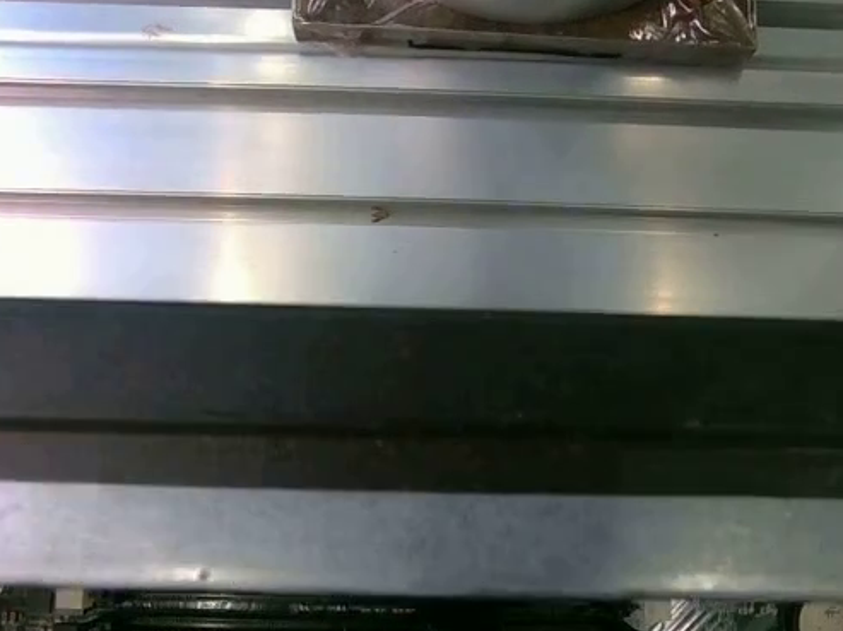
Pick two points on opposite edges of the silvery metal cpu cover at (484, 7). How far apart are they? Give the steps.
Physical size ≈ 15.8 cm
Edge pixels: (294, 7), (754, 7)
Size in the image = 754 - 294 = 460 px
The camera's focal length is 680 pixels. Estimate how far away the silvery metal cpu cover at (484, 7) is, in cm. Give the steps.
Depth = focal length · physical size / size in the image = 680 · 15.8 / 460 = 23.4 cm
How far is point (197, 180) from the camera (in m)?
0.230
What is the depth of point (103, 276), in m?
0.226
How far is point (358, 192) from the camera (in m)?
0.231
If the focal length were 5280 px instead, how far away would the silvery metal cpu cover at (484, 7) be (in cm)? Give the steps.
Depth = focal length · physical size / size in the image = 5280 · 15.8 / 460 = 181.4 cm
